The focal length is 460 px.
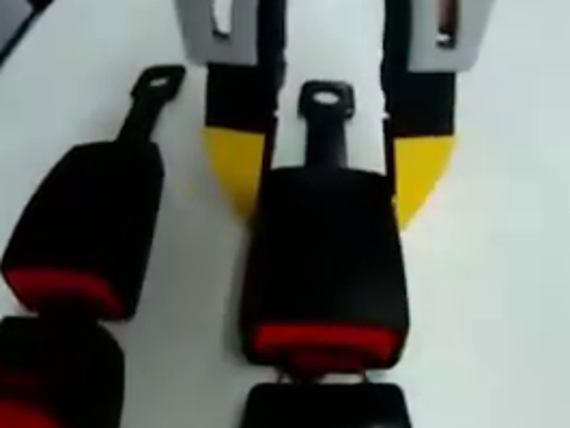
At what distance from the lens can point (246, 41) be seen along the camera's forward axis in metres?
0.129

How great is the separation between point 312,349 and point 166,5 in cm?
29.2

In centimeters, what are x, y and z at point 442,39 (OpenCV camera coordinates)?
(4.7, -5.5, 12.8)

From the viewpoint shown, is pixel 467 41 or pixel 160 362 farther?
pixel 160 362

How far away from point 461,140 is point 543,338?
109 millimetres

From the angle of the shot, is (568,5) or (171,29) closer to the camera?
(171,29)

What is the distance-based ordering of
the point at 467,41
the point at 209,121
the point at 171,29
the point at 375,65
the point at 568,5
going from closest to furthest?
the point at 467,41 → the point at 209,121 → the point at 375,65 → the point at 171,29 → the point at 568,5

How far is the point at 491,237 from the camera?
0.182m

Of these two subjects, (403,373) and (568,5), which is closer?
(403,373)

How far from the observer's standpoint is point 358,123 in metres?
0.224

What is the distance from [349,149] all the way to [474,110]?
82mm

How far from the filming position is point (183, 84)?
24.6cm

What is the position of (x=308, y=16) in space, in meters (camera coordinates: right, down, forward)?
(0.015, -0.139, 0.298)

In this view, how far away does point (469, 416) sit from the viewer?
0.136 metres

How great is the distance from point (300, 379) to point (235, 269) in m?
0.053

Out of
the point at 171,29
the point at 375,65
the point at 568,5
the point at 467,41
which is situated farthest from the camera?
the point at 568,5

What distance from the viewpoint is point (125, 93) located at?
0.246 meters

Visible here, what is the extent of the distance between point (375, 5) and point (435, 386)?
27.4 cm

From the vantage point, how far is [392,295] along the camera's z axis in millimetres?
130

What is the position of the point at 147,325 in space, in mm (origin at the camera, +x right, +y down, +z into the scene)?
(-51, 40, 160)

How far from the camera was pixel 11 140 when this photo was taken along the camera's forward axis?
0.746 feet

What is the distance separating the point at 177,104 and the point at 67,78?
90mm

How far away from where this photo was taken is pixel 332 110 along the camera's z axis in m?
0.204
